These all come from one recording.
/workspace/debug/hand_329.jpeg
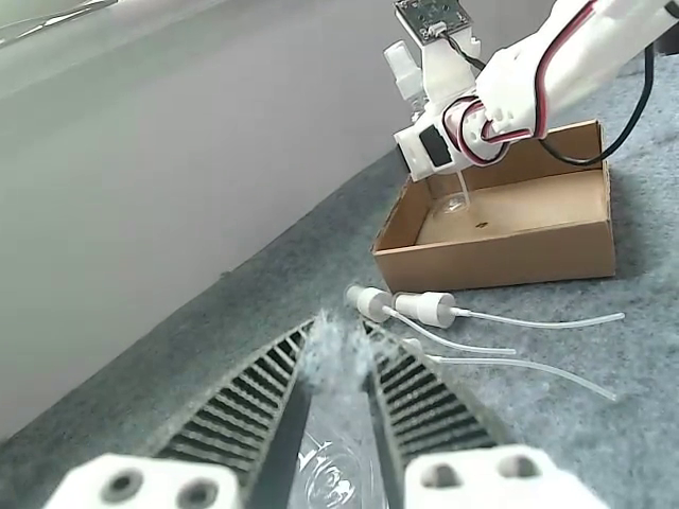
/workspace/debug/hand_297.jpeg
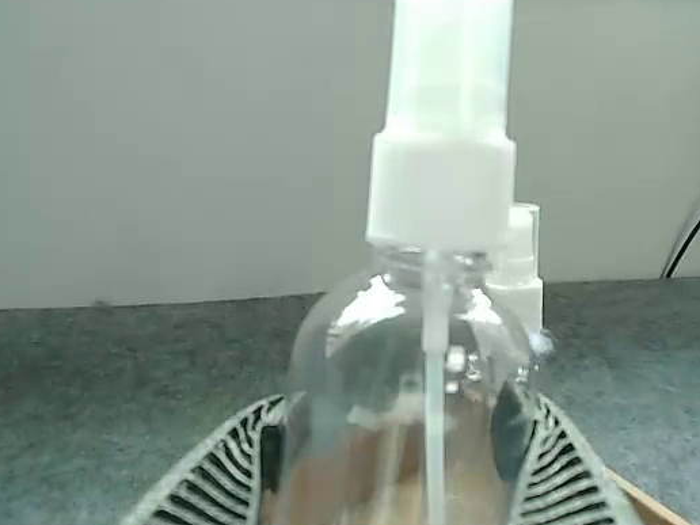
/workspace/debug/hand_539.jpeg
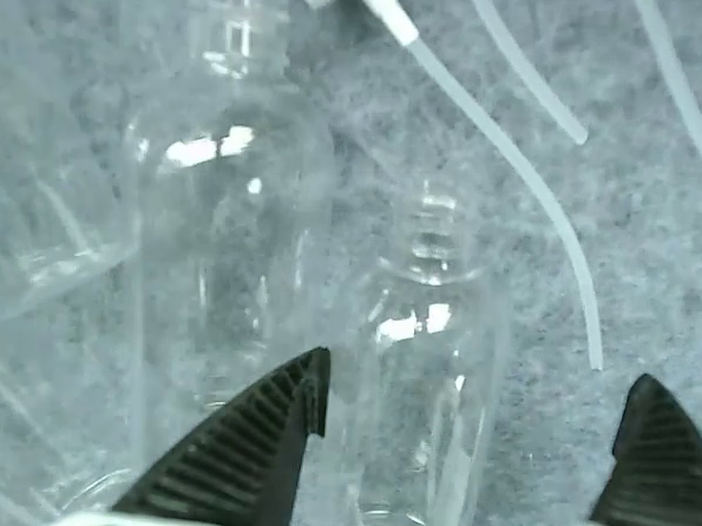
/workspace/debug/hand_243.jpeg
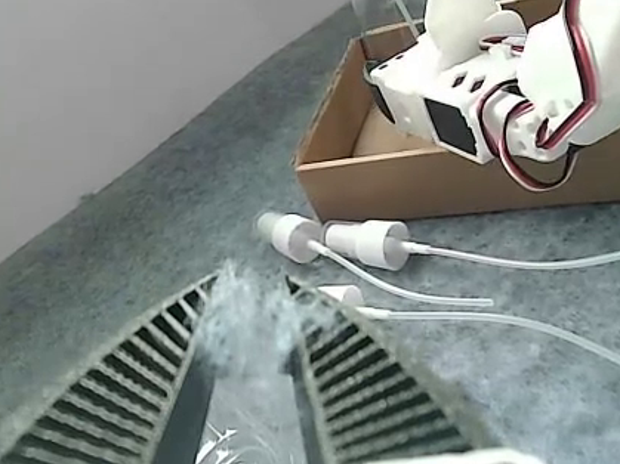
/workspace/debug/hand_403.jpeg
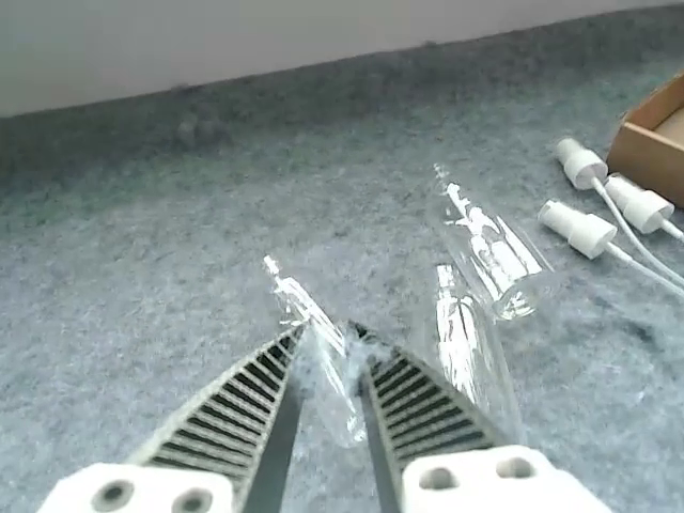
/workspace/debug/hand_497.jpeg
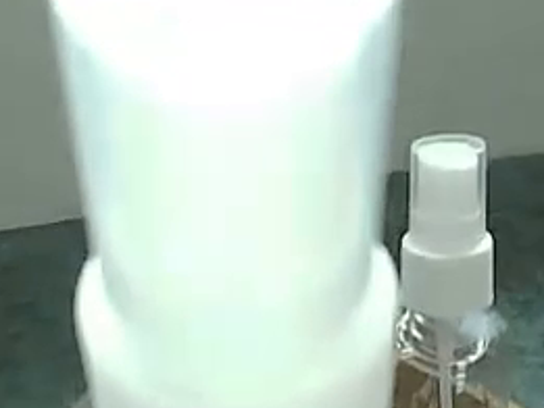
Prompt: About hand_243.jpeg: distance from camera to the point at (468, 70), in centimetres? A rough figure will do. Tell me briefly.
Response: Its depth is about 30 cm.

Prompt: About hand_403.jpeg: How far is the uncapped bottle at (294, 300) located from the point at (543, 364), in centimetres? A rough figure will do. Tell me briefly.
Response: It comes to 14 cm.

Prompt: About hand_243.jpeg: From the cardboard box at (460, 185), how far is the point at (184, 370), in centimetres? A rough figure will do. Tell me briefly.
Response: My estimate is 24 cm.

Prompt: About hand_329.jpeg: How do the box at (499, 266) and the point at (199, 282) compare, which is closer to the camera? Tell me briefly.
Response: Closer: the box at (499, 266)

